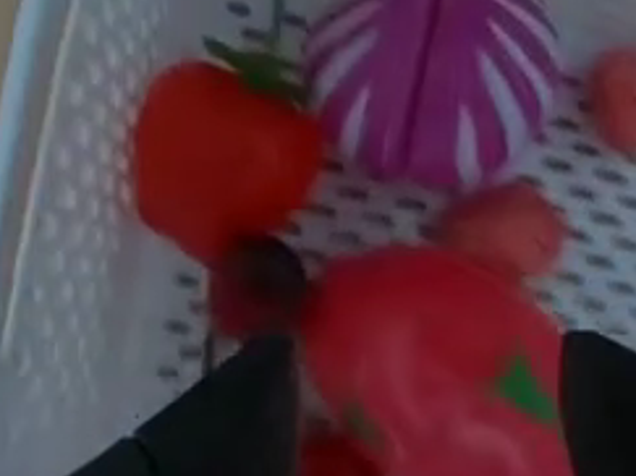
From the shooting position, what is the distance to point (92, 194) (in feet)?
0.56

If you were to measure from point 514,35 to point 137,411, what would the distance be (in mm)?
119

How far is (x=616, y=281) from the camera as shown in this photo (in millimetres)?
214

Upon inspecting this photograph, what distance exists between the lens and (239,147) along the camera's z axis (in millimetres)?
178

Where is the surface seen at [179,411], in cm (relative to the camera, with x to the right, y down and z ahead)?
(-1.3, 1.7, 8.1)

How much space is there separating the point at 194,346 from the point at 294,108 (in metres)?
0.06

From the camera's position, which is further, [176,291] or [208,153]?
[176,291]

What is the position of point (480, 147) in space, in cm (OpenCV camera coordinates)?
(3.3, -1.8, 17.0)

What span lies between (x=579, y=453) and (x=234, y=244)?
4.03 inches

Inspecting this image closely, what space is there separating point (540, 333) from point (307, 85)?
7.1 centimetres

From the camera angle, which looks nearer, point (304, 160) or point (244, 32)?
point (304, 160)

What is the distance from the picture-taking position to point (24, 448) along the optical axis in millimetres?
145

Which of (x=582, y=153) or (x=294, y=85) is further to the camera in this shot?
(x=582, y=153)

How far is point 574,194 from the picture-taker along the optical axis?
217 millimetres

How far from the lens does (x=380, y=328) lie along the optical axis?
0.554 feet

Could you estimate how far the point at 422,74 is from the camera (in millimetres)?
168

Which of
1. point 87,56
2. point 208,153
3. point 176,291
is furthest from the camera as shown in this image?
point 176,291

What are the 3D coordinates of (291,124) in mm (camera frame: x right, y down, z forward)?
(-5, -24, 179)

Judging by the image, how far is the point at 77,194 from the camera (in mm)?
159

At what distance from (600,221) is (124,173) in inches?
4.70

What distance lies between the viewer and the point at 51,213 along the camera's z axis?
14.5cm

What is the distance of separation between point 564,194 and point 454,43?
64mm

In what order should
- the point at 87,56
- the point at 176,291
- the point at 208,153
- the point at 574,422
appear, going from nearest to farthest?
1. the point at 574,422
2. the point at 87,56
3. the point at 208,153
4. the point at 176,291
